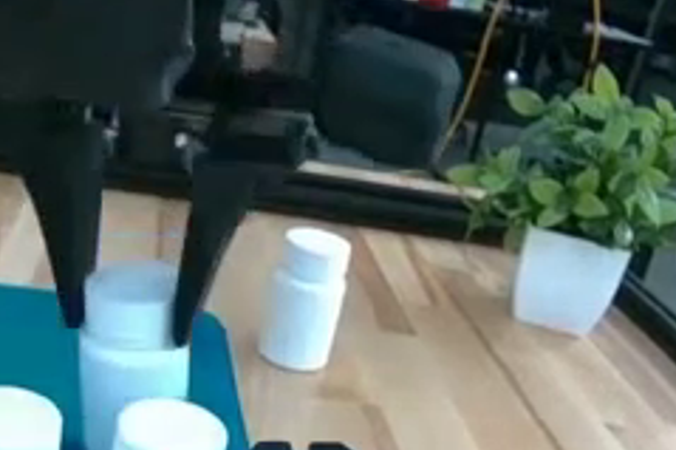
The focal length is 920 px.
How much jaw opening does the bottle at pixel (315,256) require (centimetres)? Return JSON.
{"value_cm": 3.8}
